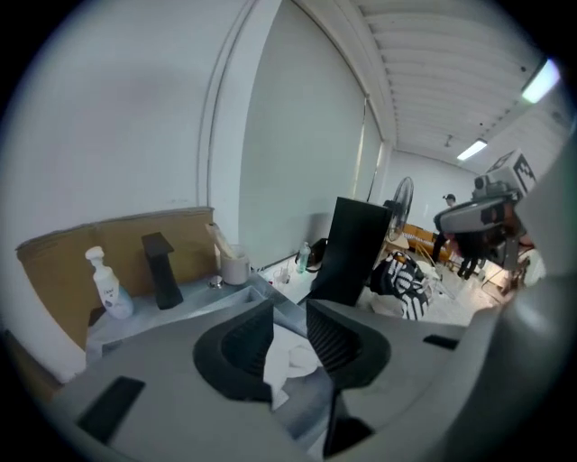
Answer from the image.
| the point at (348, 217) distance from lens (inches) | 37.4 |
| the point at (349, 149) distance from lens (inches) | 54.2 |
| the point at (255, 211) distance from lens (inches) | 29.8 |
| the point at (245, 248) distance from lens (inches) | 31.3 |
